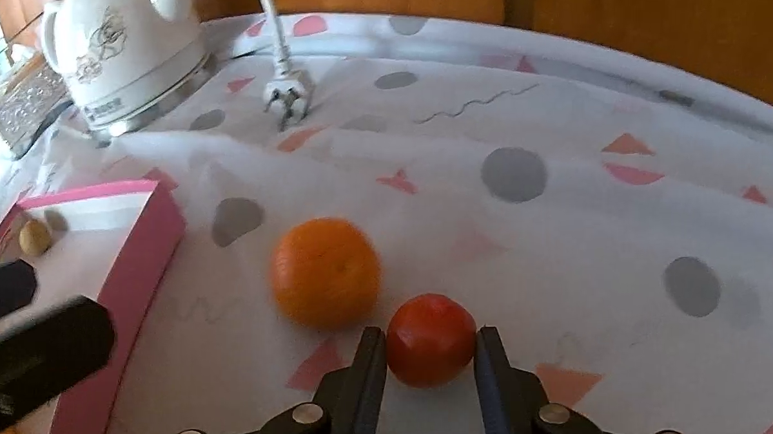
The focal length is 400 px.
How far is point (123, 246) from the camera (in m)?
0.13
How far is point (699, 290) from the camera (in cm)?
14.6
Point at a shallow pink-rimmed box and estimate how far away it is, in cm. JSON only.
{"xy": [117, 234], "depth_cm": 17.7}
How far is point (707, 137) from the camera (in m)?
0.21
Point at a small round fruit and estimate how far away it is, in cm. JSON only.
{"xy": [325, 266], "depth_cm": 12.7}
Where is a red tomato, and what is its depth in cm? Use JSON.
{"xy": [432, 330], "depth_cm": 11.4}
